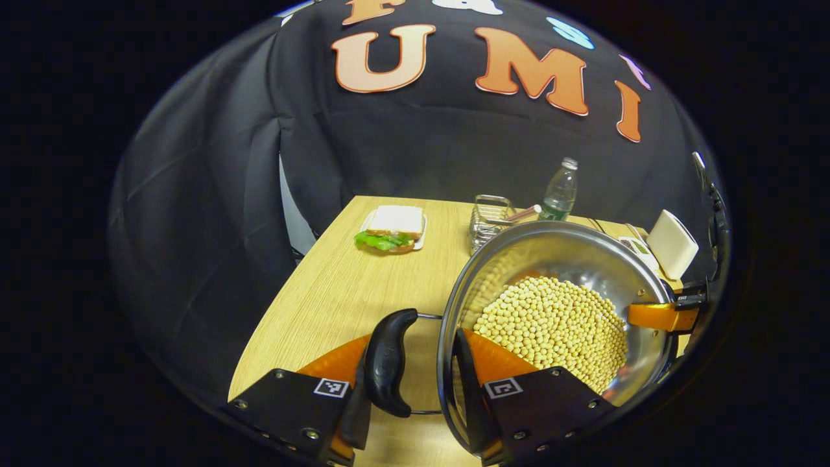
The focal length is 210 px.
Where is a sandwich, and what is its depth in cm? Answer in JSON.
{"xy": [393, 232], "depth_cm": 35.8}
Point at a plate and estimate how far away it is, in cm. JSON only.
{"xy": [419, 242], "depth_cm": 38.9}
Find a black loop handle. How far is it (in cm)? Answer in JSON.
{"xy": [384, 364], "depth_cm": 9.2}
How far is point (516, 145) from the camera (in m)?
0.46
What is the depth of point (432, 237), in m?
0.42
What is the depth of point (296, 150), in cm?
52.5
